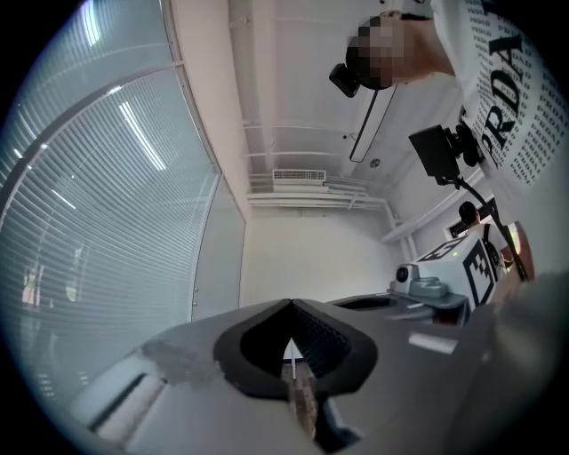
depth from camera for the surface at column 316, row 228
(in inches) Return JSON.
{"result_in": 94.2}

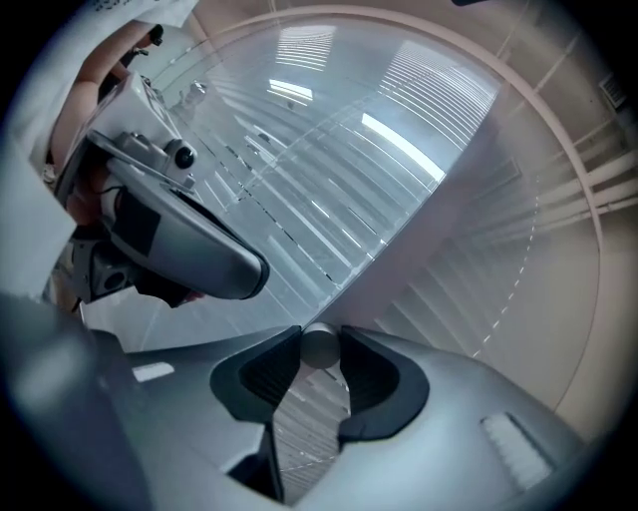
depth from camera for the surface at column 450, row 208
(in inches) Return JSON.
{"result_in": 4.3}

